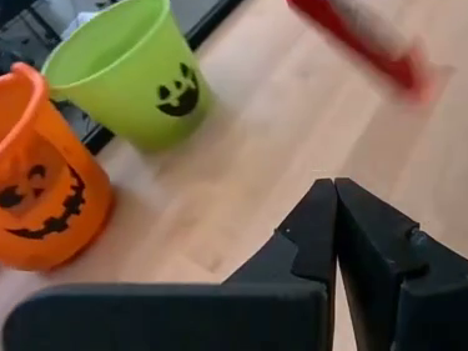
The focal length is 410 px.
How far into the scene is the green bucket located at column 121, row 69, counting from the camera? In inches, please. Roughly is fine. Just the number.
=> 14
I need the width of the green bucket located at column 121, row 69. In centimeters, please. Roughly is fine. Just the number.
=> 12
